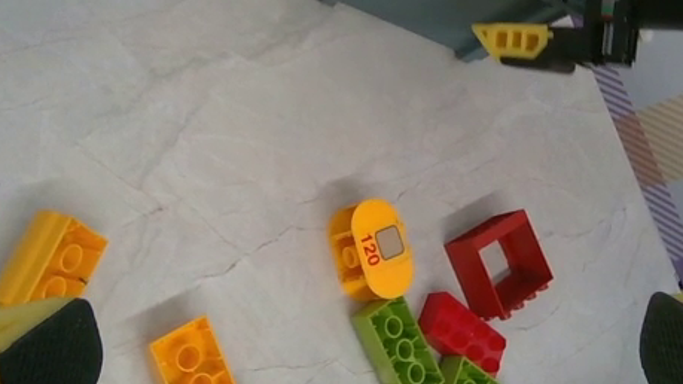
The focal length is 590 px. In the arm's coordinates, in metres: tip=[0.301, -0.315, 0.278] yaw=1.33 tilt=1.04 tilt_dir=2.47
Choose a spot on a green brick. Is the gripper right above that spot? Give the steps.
Green brick: at (392, 338)
Spot straight below the gripper: (68, 366)
Offset right in the picture ≈ 0.181 m
Offset up in the picture ≈ 0.018 m
Picture right, in the arm's axes = (cos(yaw), sin(yaw)) = (cos(1.33), sin(1.33)) = (0.238, 0.971)
Picture up, in the arm's axes = (-sin(yaw), cos(yaw)) = (-0.971, 0.238)
Move = offset right × picture right + offset up × picture up = 0.181 × (0.238, 0.971) + 0.018 × (-0.971, 0.238) = (0.026, 0.180) m
Goal = tip + move = (0.301, -0.315) + (0.026, 0.180) = (0.327, -0.135) m
Distance to move = √(0.026² + 0.180²) = 0.182 m
Lined up (within 0.02 m)? 0.182 ≥ 0.02, so no
